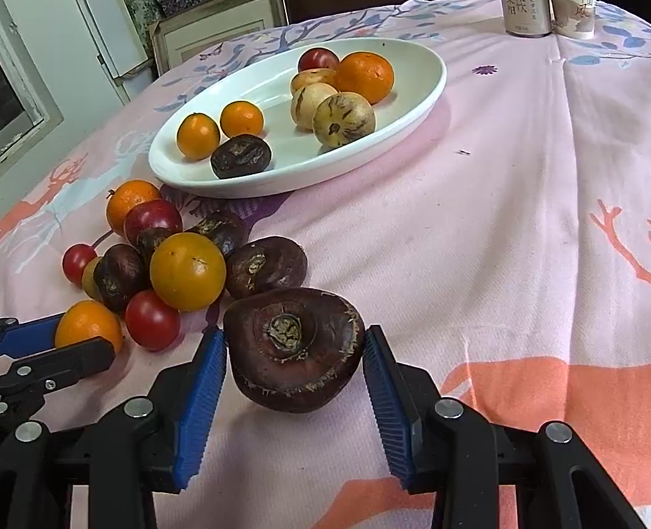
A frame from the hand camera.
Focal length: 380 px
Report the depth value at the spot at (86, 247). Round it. 10 inches
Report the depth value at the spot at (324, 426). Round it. 5 inches
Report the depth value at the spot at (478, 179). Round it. 8 inches
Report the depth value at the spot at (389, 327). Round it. 6 inches
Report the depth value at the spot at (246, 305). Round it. 5 inches
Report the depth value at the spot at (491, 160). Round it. 9 inches
